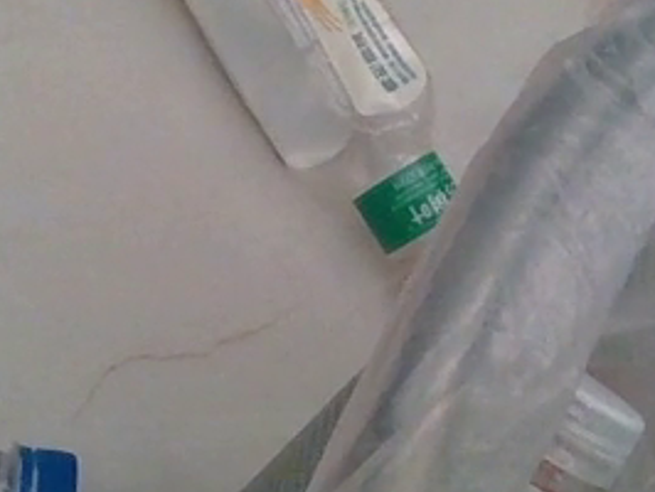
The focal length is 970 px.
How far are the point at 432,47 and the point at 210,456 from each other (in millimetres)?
241

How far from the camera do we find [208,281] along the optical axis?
388mm

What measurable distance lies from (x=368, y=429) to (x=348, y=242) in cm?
34.7

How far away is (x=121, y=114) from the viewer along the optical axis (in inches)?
15.80

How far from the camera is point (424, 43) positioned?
1.610ft

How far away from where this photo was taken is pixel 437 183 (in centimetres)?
40.1

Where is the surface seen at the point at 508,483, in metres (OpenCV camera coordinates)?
(0.014, 0.019, 0.078)

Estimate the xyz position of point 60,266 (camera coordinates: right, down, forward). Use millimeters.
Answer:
(-102, 8, 365)

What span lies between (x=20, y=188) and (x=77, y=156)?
0.027m

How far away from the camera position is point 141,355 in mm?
364

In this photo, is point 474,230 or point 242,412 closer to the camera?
point 474,230

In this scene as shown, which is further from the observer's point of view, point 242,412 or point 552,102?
point 242,412

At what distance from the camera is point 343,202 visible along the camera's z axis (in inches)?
16.92

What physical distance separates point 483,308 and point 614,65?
0.034 metres

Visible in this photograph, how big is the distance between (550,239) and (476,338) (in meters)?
0.013

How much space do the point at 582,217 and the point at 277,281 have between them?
315mm

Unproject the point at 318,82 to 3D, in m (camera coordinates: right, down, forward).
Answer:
(-0.004, -0.066, 0.388)

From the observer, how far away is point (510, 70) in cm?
50.7

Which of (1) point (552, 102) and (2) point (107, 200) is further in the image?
(2) point (107, 200)

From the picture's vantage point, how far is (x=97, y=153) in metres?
0.390

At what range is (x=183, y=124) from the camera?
41.2 centimetres
